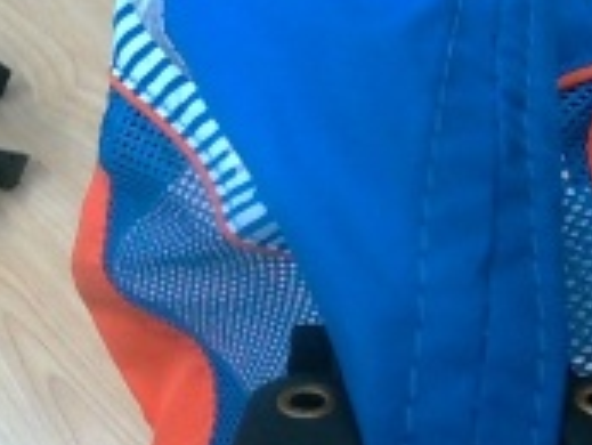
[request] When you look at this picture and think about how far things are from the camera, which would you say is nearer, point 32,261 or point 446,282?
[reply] point 446,282
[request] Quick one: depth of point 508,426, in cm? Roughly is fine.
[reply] 7cm
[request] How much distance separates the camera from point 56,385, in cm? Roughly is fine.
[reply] 37cm
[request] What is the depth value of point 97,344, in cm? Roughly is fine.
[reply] 38cm
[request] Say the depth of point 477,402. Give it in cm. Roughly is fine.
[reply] 7cm
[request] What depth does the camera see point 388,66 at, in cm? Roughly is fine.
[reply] 9cm
